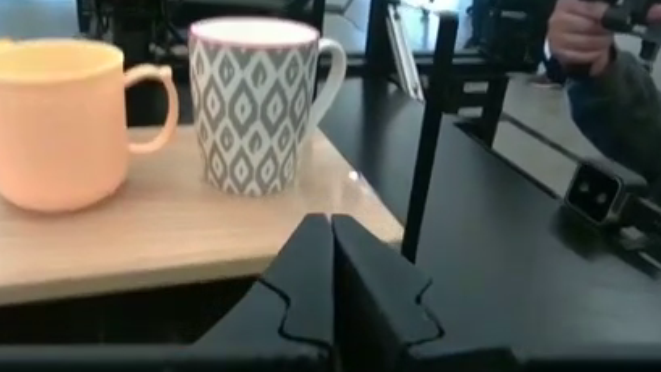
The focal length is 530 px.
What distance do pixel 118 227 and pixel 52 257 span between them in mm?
43

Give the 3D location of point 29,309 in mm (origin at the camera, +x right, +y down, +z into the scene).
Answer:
(-182, 75, 305)

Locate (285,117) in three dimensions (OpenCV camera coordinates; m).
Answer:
(-0.029, -0.044, 0.327)

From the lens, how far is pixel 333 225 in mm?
101

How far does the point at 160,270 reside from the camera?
0.28 metres

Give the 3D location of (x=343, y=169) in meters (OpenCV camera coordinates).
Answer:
(0.009, -0.013, 0.398)

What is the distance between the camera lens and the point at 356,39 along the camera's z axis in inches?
35.74

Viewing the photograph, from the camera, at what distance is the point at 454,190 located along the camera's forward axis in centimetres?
49.5

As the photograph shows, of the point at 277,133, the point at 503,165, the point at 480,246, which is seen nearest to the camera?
the point at 277,133

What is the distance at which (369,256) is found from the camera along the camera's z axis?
86mm

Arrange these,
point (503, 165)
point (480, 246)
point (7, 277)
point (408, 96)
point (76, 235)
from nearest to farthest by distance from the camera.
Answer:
point (7, 277), point (76, 235), point (480, 246), point (503, 165), point (408, 96)

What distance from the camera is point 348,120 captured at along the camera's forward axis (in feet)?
2.06

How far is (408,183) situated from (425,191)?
185 millimetres

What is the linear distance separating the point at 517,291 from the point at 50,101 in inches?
12.50

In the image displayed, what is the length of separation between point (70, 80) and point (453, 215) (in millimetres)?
315

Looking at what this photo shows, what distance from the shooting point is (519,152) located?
300.8cm

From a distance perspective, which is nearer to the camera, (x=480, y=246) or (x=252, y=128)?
(x=252, y=128)

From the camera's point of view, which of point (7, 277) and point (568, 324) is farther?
point (568, 324)

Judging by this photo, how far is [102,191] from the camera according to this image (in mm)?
317

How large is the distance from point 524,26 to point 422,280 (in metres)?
0.92

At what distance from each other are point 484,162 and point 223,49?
339 millimetres

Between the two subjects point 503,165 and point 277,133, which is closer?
point 277,133

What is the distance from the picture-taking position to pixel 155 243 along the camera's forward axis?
29.5cm
